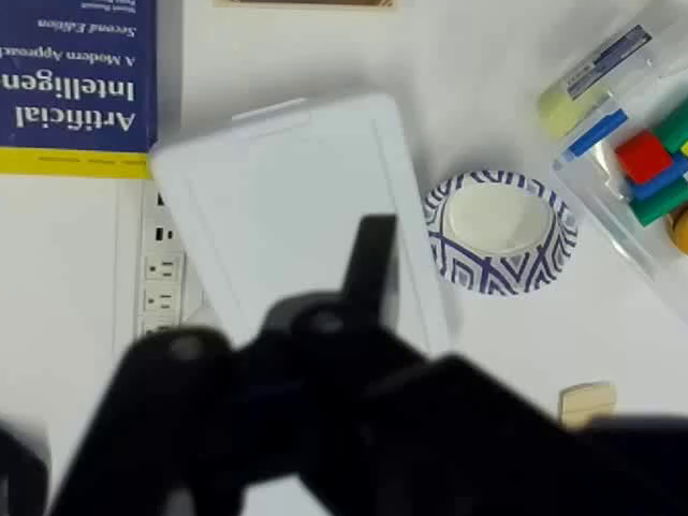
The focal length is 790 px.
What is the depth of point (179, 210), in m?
0.653
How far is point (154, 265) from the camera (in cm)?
73.9
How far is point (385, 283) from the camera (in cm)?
13.2
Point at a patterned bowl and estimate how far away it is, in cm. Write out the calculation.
Position in the image: (509, 271)
Edges: (432, 249), (574, 215)
Size in the image = sqrt((574 - 432)^2 + (249 - 215)^2) = 146 px
True size: about 14.8 cm
Distance = focal length * true size / size in the image = 790 * 14.8 / 146 = 80.1 cm
